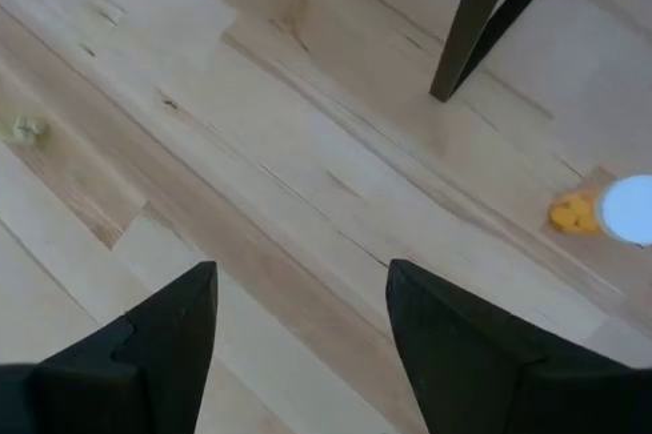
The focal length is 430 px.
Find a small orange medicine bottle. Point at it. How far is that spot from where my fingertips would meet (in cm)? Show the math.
Where the fingertips would meet: pixel (304, 279), depth ≈ 10.9 cm
Small orange medicine bottle: pixel (632, 211), depth ≈ 16.1 cm
Forward = object depth - fingertip depth = 16.1 - 10.9 = 5.2 cm
Right of the fingertips ≈ 12.9 cm
Down from the fingertips ≈ -1.7 cm
Distance = √(forward² + right² + down²) = √(5.2² + 12.9² + (-1.7)²) = 14.0 cm
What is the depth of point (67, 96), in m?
0.304
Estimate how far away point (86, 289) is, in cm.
29.4
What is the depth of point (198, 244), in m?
0.273
